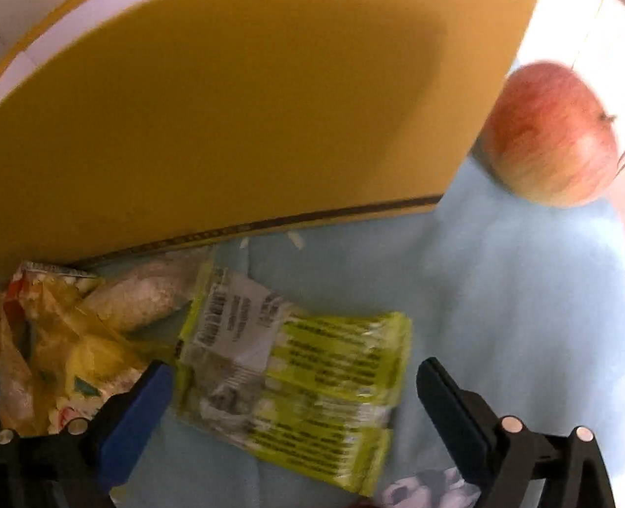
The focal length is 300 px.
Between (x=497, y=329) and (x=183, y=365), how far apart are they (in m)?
0.140

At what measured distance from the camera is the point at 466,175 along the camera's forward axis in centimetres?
13.8

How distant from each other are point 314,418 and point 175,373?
6.5cm

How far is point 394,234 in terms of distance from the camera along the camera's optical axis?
0.429 feet

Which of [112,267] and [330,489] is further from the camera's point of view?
[112,267]

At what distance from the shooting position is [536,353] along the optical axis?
0.104m

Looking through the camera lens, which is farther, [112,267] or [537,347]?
[112,267]

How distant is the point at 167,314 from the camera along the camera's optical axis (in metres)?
0.129

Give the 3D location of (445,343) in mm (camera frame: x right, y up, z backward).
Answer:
(56, -36, -113)

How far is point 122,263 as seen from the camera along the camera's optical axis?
0.454ft

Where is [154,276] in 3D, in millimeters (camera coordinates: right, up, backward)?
(-75, -10, -129)

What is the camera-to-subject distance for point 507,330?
0.110 metres

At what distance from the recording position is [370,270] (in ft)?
0.416

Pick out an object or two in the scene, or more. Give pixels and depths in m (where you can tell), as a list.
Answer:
- red-yellow apple (548, 131)
- lime green packet (299, 392): 0.110 m

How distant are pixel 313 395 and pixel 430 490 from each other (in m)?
0.070

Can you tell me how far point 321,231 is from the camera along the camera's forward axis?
0.134 metres

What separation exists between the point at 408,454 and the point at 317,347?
6.1 centimetres
